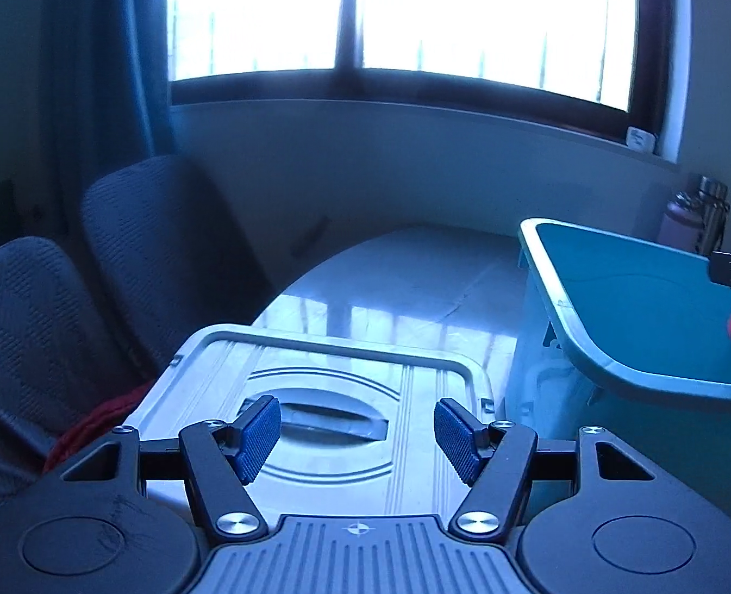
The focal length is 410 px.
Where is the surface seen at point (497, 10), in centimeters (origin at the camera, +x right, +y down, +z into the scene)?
(28.2, -61.8, 68.7)

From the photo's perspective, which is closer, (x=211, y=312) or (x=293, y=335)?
(x=293, y=335)

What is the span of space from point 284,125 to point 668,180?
0.773 metres

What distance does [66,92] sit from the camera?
64.3 cm

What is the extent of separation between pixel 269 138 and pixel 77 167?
0.458 m

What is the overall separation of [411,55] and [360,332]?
25.93 inches

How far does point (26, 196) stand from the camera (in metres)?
0.872

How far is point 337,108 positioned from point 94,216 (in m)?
0.490

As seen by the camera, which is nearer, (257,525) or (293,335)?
(257,525)

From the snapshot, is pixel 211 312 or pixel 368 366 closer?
pixel 368 366

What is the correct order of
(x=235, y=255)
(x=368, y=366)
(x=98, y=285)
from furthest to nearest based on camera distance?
1. (x=235, y=255)
2. (x=98, y=285)
3. (x=368, y=366)

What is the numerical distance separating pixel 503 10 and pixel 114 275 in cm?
92.9

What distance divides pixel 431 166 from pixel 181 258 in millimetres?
518

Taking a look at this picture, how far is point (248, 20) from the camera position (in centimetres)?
81.4

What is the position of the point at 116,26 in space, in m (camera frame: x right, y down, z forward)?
(-0.519, -0.574, 0.594)

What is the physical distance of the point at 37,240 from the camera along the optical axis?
0.482 m

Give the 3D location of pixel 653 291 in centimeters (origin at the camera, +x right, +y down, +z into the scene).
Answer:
(27.1, -0.7, 31.5)

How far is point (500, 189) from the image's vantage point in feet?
2.365

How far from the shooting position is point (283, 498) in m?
0.273

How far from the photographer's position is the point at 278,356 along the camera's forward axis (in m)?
0.413

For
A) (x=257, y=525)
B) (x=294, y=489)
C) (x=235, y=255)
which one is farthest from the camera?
(x=235, y=255)

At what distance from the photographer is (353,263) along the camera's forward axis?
25.10 inches

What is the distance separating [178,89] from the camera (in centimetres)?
88.7
